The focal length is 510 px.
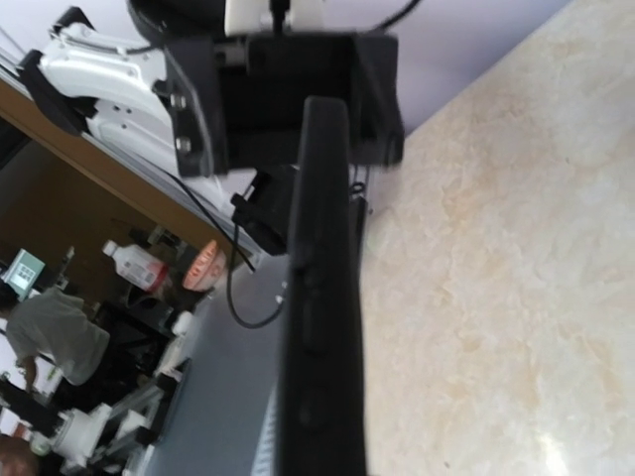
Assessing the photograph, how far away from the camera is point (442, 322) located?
1.317ft

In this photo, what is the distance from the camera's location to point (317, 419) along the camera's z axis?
6.0cm

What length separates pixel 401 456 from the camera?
346mm

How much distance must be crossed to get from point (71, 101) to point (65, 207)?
4959mm

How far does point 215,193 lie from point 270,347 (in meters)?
0.213

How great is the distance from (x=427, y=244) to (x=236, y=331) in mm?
391

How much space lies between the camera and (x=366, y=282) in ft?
1.783

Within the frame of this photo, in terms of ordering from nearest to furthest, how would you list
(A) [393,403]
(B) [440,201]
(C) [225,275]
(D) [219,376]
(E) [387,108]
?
(E) [387,108] < (A) [393,403] < (B) [440,201] < (D) [219,376] < (C) [225,275]

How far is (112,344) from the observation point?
324.6cm

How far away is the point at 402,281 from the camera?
488 mm

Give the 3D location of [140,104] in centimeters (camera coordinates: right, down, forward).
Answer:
(-14.9, -11.6, 41.8)

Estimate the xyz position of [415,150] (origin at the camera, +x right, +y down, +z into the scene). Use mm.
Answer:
(132, -114, 641)

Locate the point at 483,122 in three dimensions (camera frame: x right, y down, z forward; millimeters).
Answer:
(189, -128, 536)

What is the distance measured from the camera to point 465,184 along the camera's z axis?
0.494 m

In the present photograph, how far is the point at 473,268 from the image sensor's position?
408 mm

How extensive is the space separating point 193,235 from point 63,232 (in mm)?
3634

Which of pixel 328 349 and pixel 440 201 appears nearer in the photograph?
pixel 328 349

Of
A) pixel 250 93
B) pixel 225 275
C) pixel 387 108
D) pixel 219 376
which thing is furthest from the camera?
pixel 225 275

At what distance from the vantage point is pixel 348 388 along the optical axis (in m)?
0.064

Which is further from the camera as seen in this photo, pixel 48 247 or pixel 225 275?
pixel 48 247

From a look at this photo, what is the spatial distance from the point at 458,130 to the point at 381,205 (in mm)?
132

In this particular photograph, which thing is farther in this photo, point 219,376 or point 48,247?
point 48,247

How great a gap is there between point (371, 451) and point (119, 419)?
0.796 m
